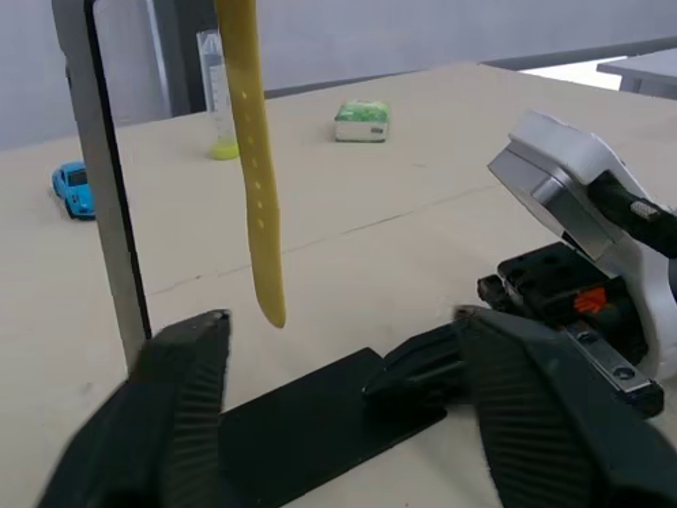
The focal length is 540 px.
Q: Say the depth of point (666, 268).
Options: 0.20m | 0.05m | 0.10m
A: 0.20m
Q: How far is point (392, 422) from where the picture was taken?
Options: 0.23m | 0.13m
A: 0.23m
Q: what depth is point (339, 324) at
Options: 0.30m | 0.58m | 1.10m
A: 0.30m
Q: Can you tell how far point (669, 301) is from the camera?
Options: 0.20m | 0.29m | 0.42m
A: 0.20m
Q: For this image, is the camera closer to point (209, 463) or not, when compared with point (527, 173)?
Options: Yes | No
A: Yes
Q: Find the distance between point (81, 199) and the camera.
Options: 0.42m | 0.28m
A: 0.42m
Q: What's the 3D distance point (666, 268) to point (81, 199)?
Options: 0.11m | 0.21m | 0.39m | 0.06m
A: 0.39m
